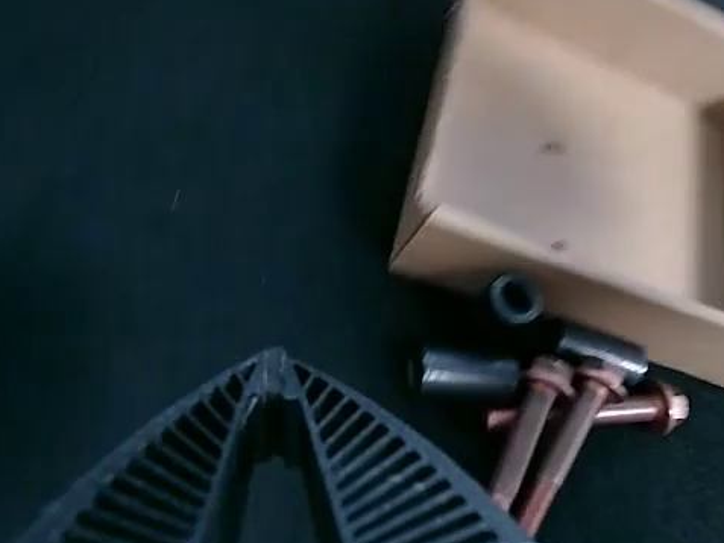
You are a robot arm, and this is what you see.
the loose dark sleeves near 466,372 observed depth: 22.1 cm
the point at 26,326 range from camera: 21.1 cm
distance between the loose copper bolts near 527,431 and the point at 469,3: 16.7 cm
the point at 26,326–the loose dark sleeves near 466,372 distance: 13.8 cm
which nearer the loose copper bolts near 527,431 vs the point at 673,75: The loose copper bolts near 527,431
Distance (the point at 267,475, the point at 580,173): 17.9 cm
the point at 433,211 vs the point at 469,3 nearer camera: The point at 433,211
